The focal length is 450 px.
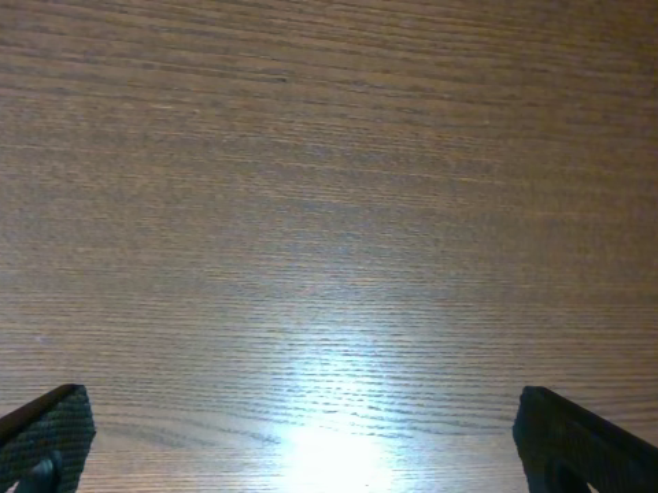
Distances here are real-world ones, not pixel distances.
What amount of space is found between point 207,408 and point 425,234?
14.0 centimetres

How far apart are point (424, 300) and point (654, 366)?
6.34 inches

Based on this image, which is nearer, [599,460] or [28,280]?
[599,460]

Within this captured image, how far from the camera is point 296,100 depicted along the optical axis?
188 millimetres

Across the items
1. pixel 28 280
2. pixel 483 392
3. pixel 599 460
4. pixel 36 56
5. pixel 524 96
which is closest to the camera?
pixel 599 460

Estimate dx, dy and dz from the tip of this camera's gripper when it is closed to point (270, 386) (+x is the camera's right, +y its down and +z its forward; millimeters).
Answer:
(-23, 38, 132)

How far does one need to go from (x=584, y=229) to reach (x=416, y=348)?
0.11 metres

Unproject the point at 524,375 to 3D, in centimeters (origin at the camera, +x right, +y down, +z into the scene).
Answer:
(11.1, 7.4, 26.0)

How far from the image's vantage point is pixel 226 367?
21.8 centimetres

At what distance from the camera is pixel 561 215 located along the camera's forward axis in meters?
0.23

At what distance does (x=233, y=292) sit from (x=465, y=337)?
12.6 centimetres

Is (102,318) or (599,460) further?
(102,318)

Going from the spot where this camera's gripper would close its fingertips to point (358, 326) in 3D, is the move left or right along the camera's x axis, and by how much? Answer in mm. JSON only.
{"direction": "right", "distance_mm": 21}

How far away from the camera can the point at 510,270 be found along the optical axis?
23.7cm

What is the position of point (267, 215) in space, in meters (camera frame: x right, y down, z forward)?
(-0.028, -0.014, 0.200)

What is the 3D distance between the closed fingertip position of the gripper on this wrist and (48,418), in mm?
48

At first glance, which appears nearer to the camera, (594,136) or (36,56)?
(36,56)

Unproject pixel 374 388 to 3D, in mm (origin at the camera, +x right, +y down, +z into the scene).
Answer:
(24, 76, 241)

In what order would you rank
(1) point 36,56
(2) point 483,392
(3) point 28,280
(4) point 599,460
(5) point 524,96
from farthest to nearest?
(2) point 483,392 → (5) point 524,96 → (3) point 28,280 → (1) point 36,56 → (4) point 599,460

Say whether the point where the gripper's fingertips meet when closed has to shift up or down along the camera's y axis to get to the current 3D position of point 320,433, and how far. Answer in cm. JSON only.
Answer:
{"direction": "down", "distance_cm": 6.7}

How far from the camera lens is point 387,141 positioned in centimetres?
20.2

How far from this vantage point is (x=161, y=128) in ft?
0.59

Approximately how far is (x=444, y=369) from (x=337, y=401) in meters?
0.06

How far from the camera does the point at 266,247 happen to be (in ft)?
0.67

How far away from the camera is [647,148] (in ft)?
0.76

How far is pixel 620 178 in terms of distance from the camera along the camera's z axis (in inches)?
9.20

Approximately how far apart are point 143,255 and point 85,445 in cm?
11.4
